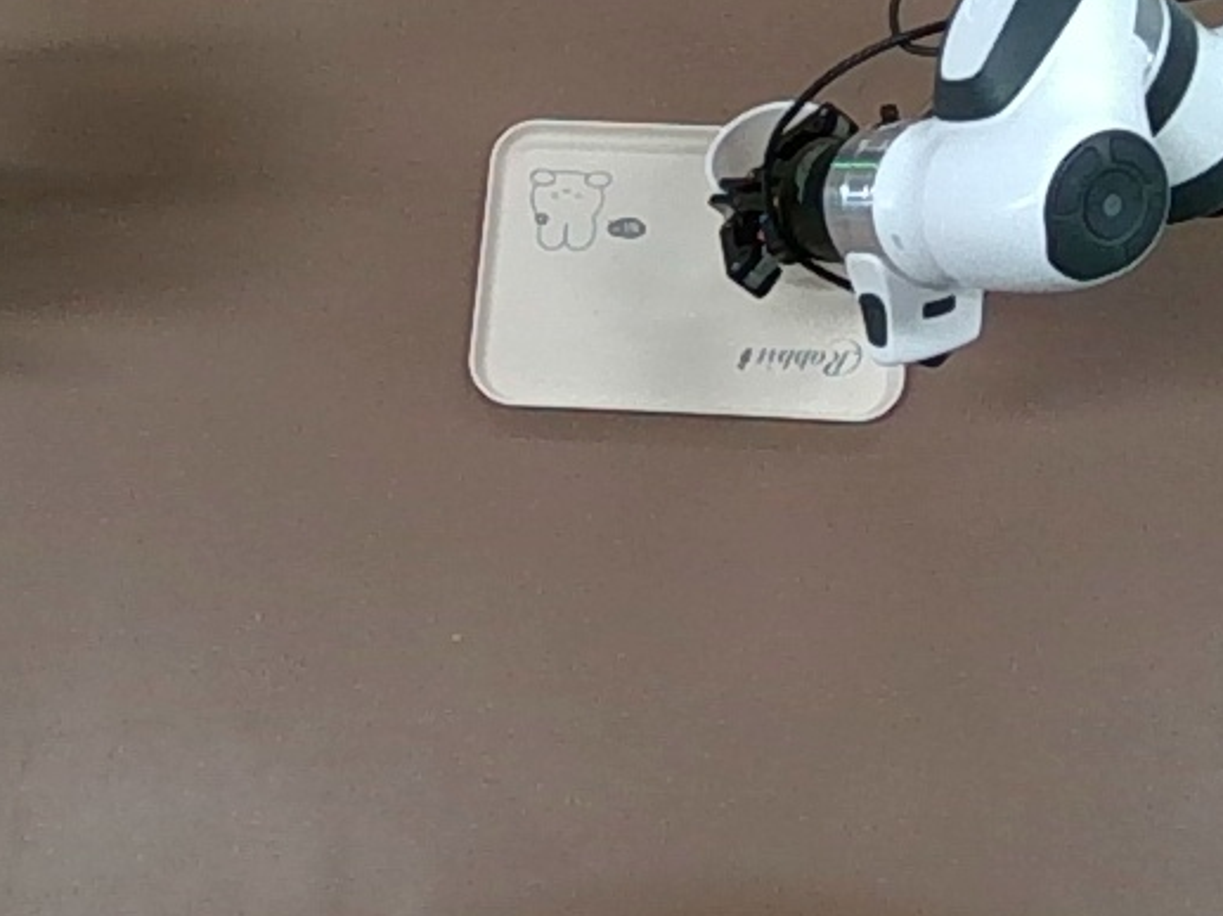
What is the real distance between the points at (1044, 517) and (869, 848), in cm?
24.8
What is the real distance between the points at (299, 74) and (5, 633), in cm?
45.0
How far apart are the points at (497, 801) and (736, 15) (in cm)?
59.9
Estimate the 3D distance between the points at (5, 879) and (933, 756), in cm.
59.9
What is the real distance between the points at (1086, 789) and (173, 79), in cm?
83.0
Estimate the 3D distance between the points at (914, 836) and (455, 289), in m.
0.487
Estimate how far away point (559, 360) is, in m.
1.110
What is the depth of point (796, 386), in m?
1.101
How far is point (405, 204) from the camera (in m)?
1.158
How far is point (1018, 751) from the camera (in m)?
1.011
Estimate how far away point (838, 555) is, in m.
1.058
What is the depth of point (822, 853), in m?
0.991
